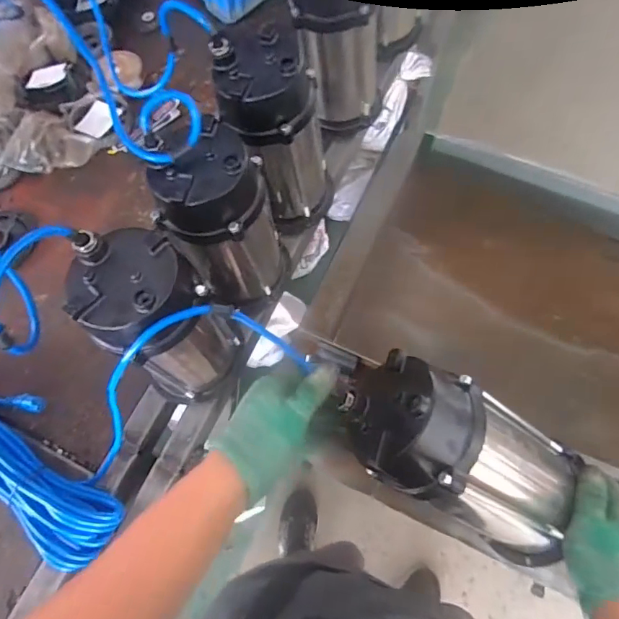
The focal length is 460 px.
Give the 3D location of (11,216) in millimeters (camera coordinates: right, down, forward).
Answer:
(-477, -148, 737)

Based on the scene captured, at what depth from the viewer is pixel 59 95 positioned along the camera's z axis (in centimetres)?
83.1

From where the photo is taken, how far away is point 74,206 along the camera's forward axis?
765mm

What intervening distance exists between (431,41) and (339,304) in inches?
39.60

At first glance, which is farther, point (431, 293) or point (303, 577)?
point (431, 293)

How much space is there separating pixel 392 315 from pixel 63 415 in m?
0.564

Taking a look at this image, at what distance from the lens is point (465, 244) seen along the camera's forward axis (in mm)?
864

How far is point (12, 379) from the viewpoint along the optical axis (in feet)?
2.230

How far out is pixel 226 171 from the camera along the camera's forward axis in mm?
480

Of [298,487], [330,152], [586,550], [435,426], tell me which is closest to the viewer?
[435,426]

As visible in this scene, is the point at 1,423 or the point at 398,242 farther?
the point at 398,242

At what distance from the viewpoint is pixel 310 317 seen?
26.61 inches

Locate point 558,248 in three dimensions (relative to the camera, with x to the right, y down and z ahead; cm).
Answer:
(44.4, -10.9, 81.9)

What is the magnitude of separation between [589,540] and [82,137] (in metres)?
0.890

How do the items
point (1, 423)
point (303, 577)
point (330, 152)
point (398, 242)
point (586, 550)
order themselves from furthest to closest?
1. point (398, 242)
2. point (330, 152)
3. point (1, 423)
4. point (303, 577)
5. point (586, 550)

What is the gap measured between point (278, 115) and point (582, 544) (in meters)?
0.549

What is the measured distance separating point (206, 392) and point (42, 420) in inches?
9.13

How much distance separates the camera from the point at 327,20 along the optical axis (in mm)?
617

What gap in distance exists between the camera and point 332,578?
477 mm

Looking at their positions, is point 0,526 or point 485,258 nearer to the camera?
point 0,526

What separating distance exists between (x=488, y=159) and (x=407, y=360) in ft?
1.700

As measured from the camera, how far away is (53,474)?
597mm

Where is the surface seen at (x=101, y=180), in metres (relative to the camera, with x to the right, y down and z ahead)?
(-0.350, -0.218, 0.774)
